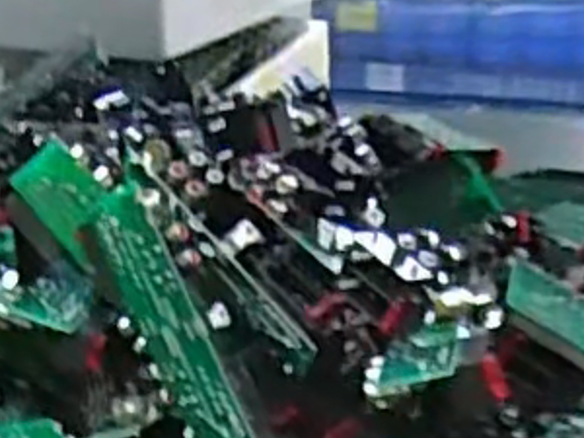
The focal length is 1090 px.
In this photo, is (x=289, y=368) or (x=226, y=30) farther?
(x=226, y=30)

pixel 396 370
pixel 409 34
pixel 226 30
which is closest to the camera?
pixel 396 370

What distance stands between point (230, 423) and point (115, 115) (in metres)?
0.235

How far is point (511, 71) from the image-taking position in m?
2.135

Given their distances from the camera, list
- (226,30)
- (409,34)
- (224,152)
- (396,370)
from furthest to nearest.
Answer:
(409,34) > (226,30) > (224,152) > (396,370)

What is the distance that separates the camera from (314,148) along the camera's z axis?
22.39 inches

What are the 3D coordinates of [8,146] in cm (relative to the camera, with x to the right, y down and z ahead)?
(-17.7, -4.6, 66.9)

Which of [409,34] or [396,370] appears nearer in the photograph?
[396,370]

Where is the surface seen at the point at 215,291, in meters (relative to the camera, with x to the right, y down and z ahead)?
(-0.039, 0.037, 0.555)

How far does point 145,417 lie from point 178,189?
11.6cm

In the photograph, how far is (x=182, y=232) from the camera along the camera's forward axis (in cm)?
52.9

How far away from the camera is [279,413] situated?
1.740 ft

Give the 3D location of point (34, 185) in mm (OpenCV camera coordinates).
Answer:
(-138, -18, 574)

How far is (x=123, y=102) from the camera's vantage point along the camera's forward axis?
681 mm

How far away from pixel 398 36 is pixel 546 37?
27.8 cm

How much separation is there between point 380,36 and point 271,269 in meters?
1.727

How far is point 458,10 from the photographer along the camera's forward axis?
211.6cm

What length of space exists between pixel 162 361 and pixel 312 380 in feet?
0.249

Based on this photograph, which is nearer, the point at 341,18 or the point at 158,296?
the point at 158,296

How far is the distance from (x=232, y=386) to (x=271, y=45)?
24.94 inches

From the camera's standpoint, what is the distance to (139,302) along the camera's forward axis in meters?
0.543

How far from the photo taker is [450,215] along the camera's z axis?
0.609m

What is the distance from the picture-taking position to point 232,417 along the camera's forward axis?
537 mm
